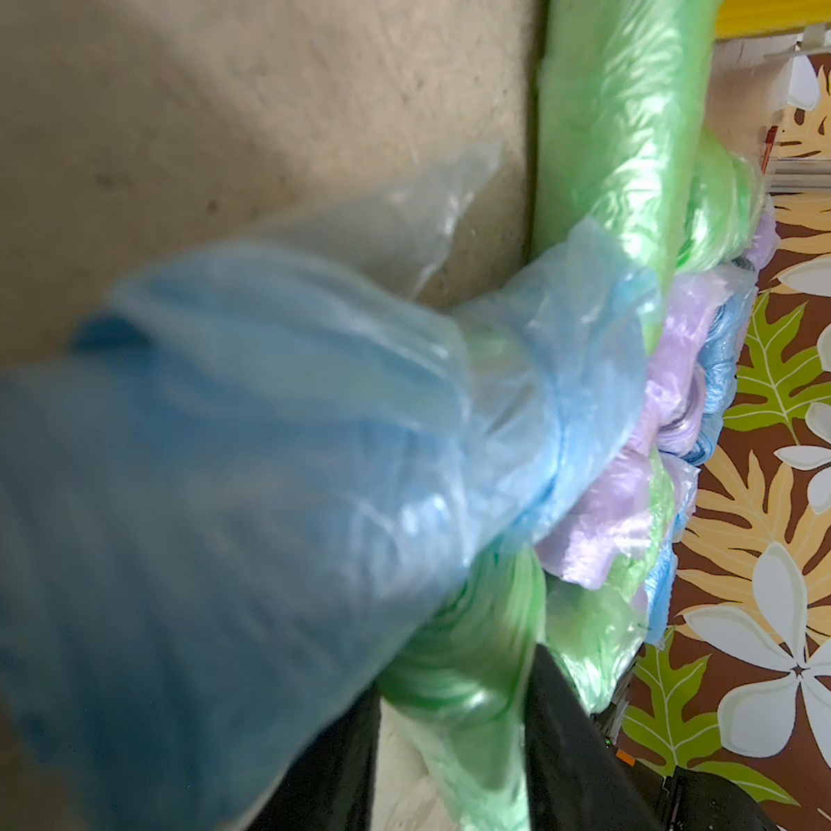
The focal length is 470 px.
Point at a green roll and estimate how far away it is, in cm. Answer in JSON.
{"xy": [624, 76], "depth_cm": 8.7}
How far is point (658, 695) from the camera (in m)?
0.675
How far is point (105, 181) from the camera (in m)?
0.044
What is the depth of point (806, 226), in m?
0.730
